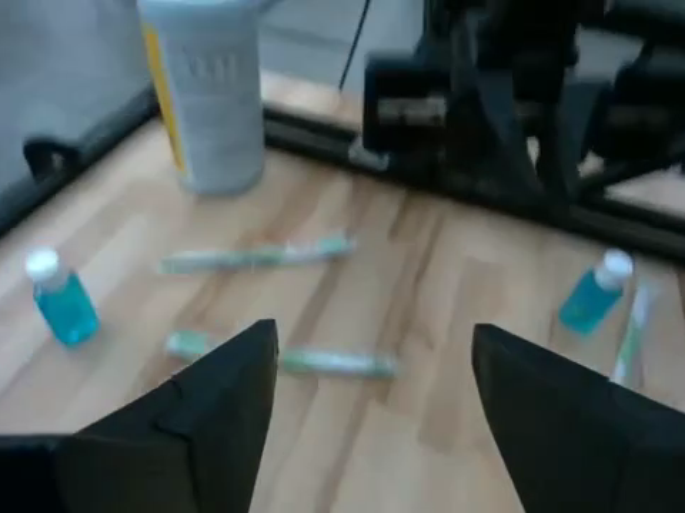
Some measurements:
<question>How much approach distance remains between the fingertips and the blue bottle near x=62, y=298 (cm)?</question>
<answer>23.0cm</answer>
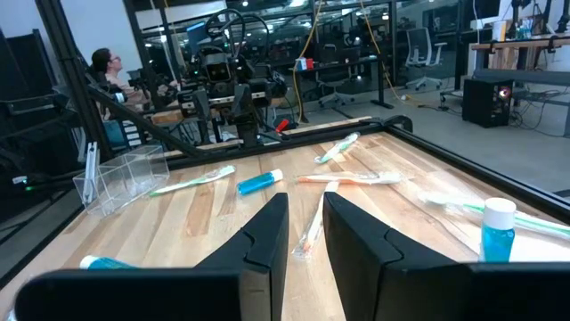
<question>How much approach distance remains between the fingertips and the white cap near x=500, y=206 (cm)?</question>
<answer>12.3cm</answer>
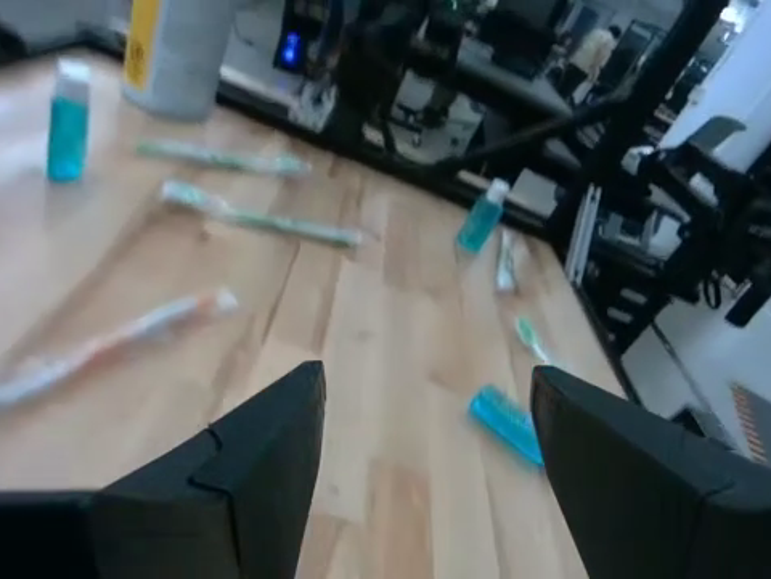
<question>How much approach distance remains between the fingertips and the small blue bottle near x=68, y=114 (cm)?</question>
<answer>32.3cm</answer>
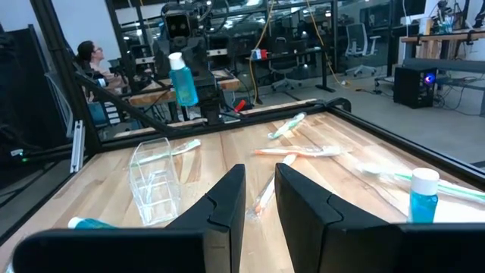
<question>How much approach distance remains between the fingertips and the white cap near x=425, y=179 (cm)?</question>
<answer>11.7cm</answer>
